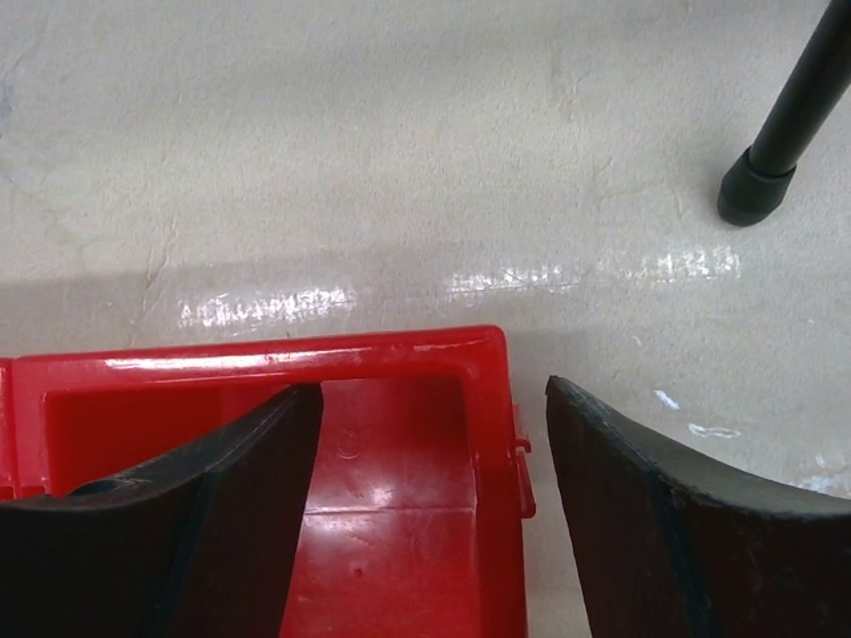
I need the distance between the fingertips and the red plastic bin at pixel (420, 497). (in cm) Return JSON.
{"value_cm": 6.1}

